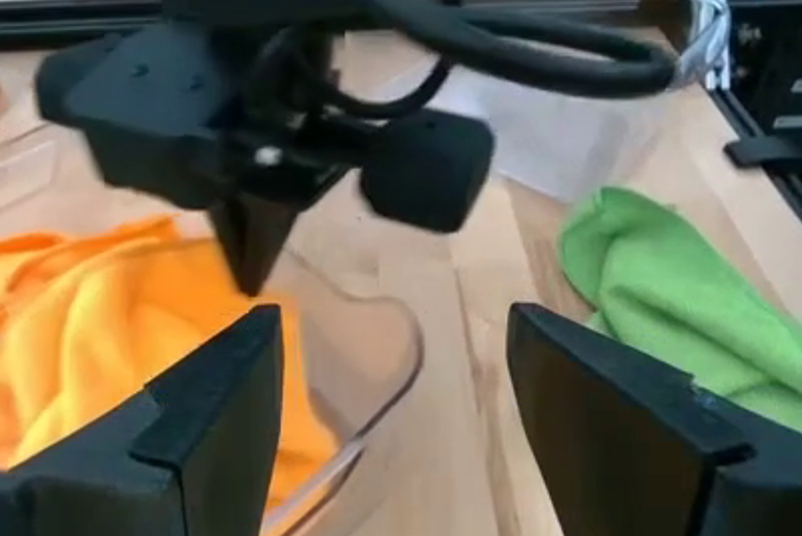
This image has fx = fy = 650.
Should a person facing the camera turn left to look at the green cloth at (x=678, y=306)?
yes
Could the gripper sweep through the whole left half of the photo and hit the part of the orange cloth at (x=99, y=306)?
yes
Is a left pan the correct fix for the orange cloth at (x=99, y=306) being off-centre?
yes
